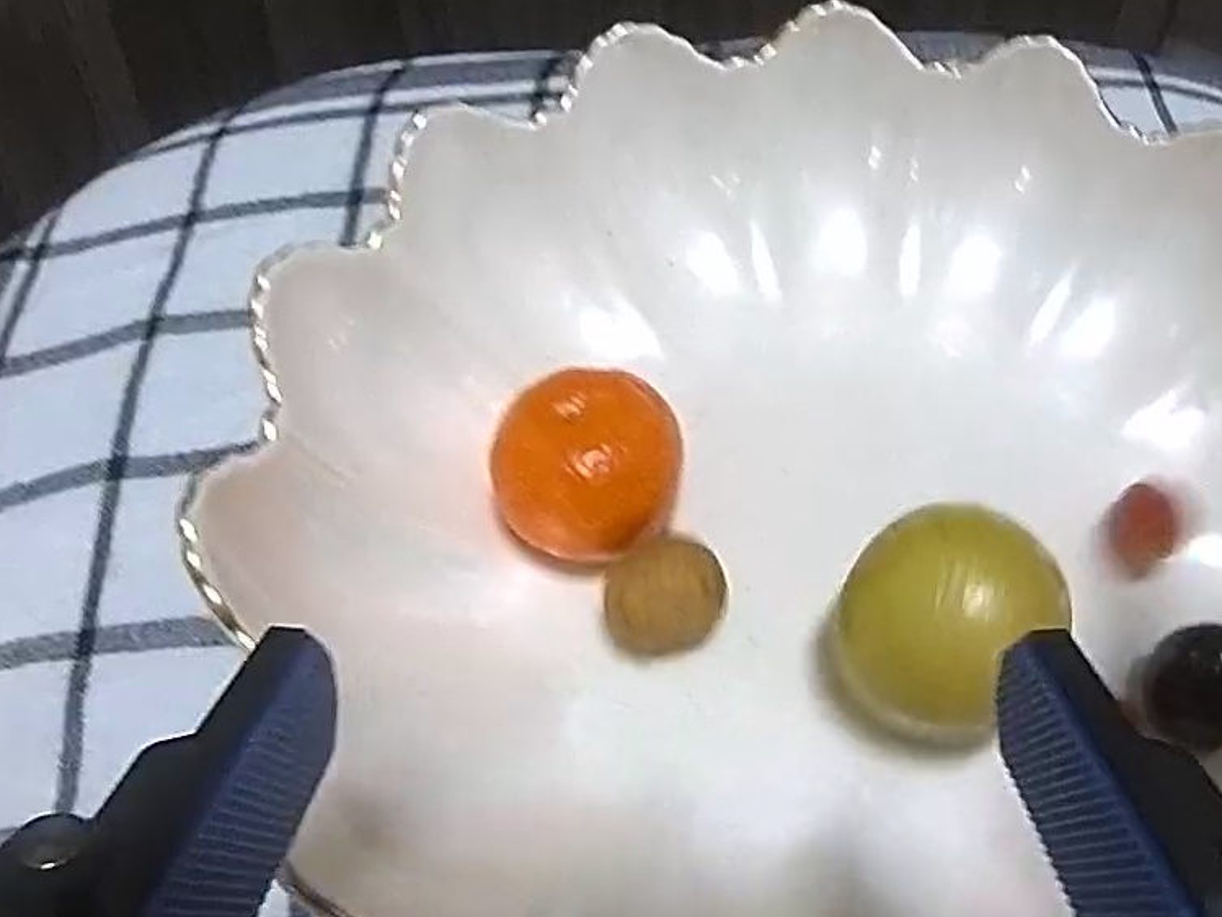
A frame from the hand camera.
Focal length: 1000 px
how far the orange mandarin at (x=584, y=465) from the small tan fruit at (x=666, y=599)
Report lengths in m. Roughly 0.034 metres.
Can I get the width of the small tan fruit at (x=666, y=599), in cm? Roughly 2.7 centimetres.
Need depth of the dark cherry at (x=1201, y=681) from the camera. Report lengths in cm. Roughly 18.7 centimetres.
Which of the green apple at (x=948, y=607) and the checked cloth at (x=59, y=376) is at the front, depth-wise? The green apple.
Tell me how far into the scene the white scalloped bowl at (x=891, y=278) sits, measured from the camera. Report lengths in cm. Roughly 28.6 centimetres.
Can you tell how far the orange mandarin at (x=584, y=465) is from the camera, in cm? Roughly 21.6 centimetres.
